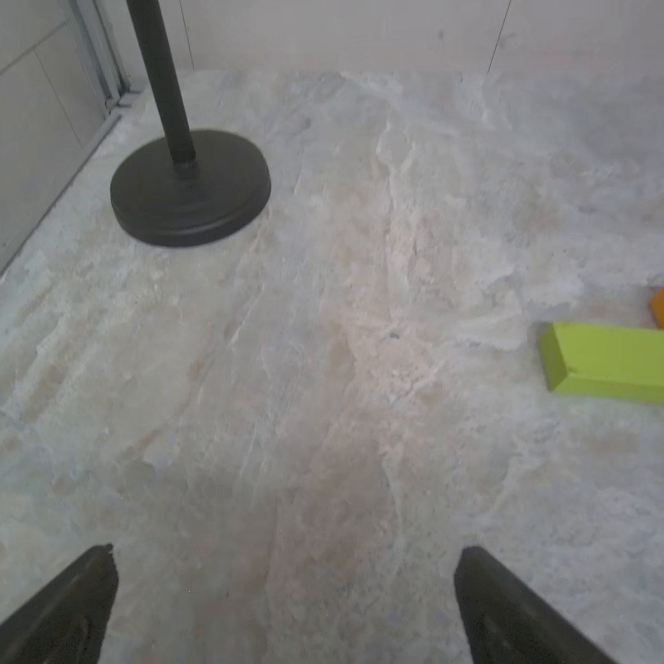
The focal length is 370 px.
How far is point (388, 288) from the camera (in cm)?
20.5
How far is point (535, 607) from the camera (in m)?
0.070
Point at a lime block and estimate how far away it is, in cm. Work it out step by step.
Location: (622, 366)
Endpoints: (628, 400), (633, 328)
Apparent size = √((633 - 628)² + (400 - 328)²) = 72 px
True size ≈ 3.0 cm
Distance = focal length · true size / apparent size = 370 · 3.0 / 72 = 15.4 cm
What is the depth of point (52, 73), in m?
0.326
